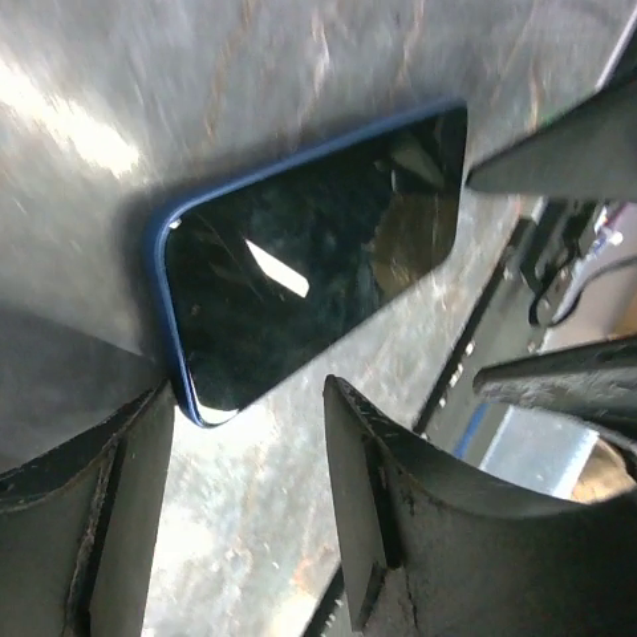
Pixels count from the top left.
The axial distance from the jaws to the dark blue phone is 33 mm.
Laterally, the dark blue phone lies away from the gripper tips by 9 mm right.
